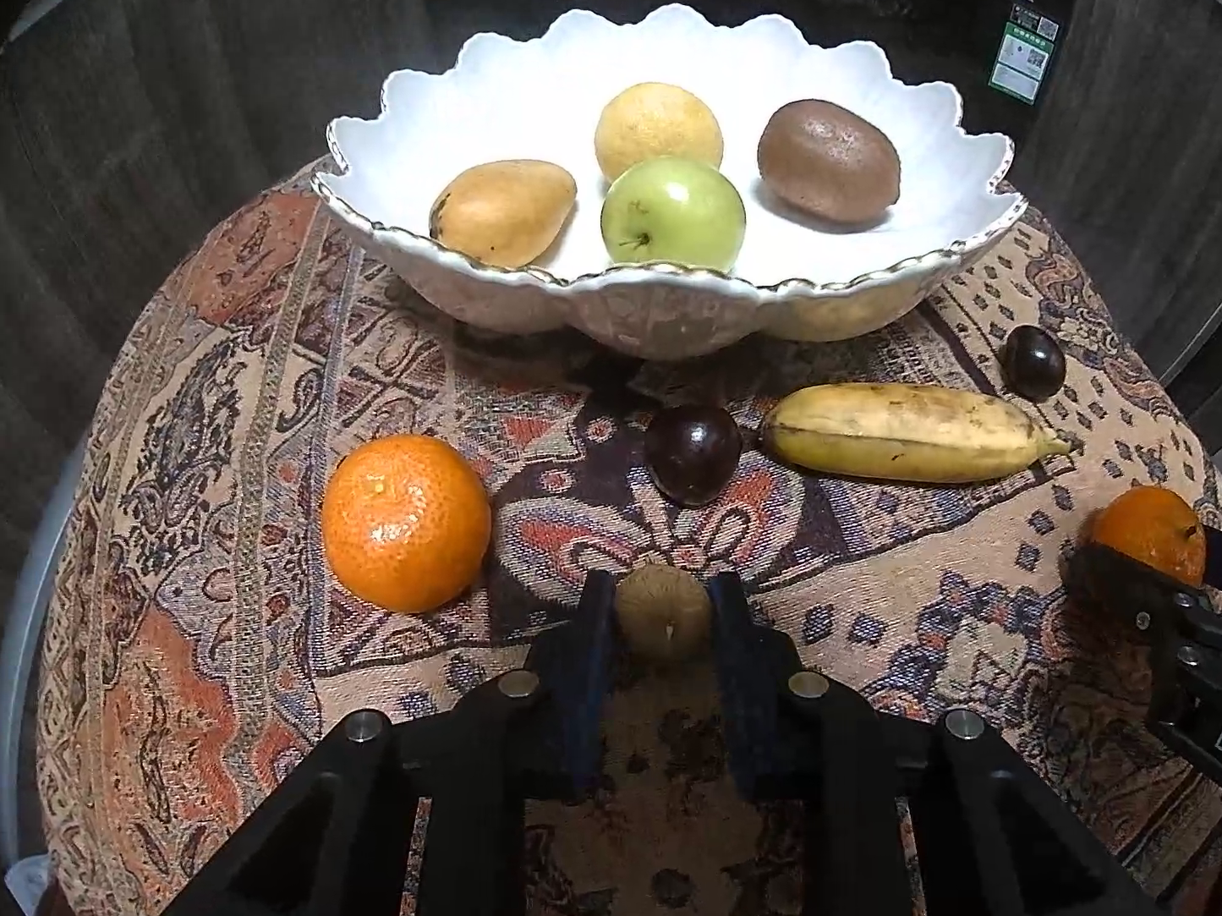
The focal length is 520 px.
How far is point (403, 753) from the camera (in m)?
0.064
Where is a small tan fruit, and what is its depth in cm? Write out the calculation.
Position in the image: (662, 611)
Opposite edges: (659, 663), (665, 565)
Span in pixels = sqrt((665 - 659)^2 + (663 - 565)^2) = 98 px
Physical span ≈ 2.2 cm
Depth = focal length * physical span / span in pixels = 520 * 2.2 / 98 = 11.7 cm
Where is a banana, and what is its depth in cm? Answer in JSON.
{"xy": [910, 433], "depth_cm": 13.2}
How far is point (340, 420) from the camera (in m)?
0.158
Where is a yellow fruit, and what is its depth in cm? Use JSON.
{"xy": [658, 128], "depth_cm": 16.8}
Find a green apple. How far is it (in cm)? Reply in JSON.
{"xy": [673, 213], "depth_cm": 14.7}
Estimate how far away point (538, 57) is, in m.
0.228
